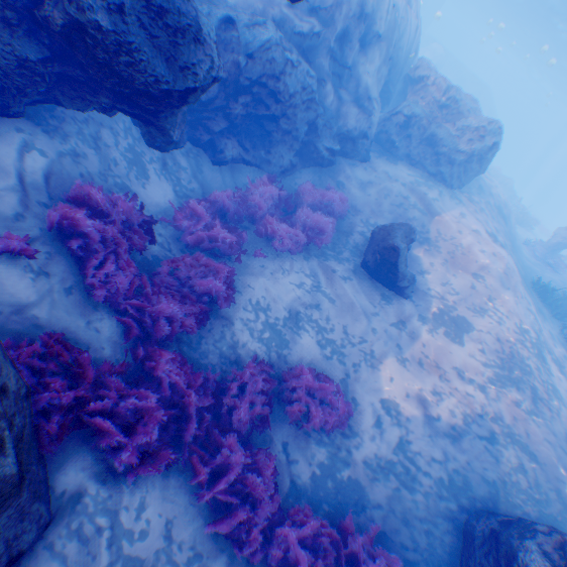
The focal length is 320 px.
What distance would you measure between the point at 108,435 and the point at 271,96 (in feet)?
29.4

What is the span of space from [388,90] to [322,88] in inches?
267

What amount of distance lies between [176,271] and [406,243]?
6.11 meters

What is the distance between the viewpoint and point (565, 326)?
12842 millimetres

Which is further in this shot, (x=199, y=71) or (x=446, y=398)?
(x=446, y=398)

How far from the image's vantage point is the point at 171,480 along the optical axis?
474cm

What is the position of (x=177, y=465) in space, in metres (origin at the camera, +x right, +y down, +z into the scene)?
(-1.62, 2.76, 4.93)

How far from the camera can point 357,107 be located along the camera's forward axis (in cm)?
1150

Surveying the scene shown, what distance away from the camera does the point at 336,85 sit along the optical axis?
11361 mm

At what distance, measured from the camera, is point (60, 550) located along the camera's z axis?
11.0ft

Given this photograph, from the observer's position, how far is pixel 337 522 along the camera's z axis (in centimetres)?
571

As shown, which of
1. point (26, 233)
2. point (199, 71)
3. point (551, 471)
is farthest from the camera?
point (551, 471)

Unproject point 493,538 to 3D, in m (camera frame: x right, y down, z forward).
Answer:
(3.51, 4.25, 5.56)

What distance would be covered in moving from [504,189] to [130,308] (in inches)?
1405

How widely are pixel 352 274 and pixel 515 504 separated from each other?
6019mm

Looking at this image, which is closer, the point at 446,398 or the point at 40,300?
the point at 40,300

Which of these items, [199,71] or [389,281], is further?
[389,281]

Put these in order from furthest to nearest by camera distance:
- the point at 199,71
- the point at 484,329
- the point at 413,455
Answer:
the point at 484,329 → the point at 413,455 → the point at 199,71

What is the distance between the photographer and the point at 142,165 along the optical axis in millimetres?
7864

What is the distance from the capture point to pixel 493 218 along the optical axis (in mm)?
15243

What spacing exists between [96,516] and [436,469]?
6103 mm

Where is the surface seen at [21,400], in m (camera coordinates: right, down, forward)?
(-2.26, 1.00, 2.76)

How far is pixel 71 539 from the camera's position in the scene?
3478 millimetres
